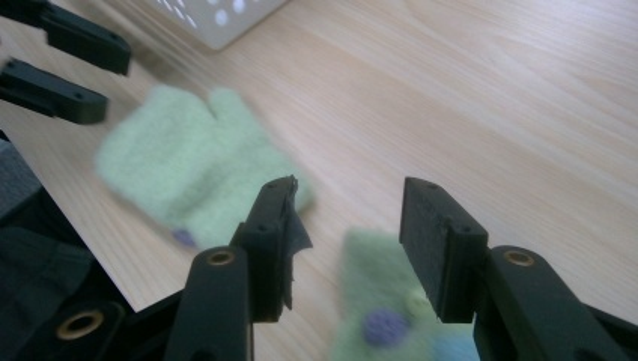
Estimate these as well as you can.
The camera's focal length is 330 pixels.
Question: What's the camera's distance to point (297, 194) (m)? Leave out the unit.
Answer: 0.170

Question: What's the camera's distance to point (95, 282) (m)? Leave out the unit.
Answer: 0.249

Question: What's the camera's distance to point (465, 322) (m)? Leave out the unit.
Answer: 0.076

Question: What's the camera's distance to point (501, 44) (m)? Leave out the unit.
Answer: 0.203

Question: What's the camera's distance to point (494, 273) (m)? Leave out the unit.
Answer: 0.066

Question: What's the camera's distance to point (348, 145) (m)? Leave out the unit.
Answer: 0.184

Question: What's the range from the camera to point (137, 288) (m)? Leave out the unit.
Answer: 0.162

